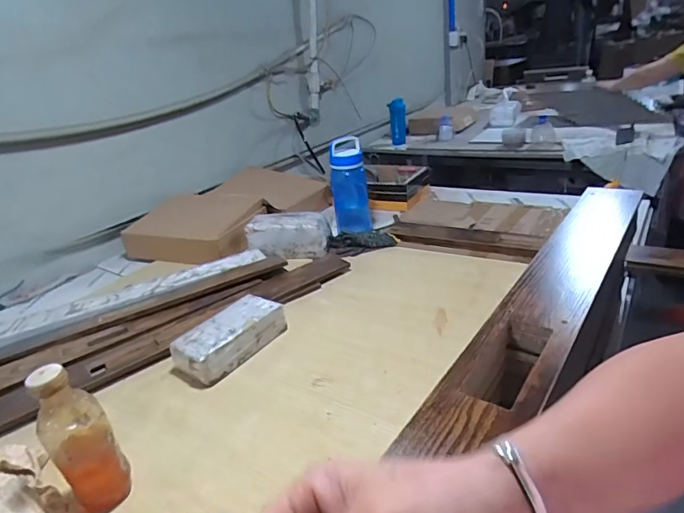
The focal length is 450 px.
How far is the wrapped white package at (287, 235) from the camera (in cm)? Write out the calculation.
Endpoints: (245, 236), (331, 233)
True span ≈ 23.6 cm
Apparent span = √((331 − 245)² + (236 − 233)²) = 86 px
Depth = focal length × true span ÷ apparent span = 450 × 23.6 ÷ 86 = 123.5 cm
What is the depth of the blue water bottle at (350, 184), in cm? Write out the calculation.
Endpoints: (342, 137), (355, 233)
True span ≈ 27.8 cm
Apparent span = √((355 − 342)² + (233 − 137)²) = 97 px
Depth = focal length × true span ÷ apparent span = 450 × 27.8 ÷ 97 = 129.0 cm
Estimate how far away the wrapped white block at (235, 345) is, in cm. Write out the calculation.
Endpoints: (178, 370), (282, 304)
True span ≈ 23.5 cm
Apparent span = √((282 − 178)² + (370 − 304)²) = 123 px
Depth = focal length × true span ÷ apparent span = 450 × 23.5 ÷ 123 = 86.0 cm
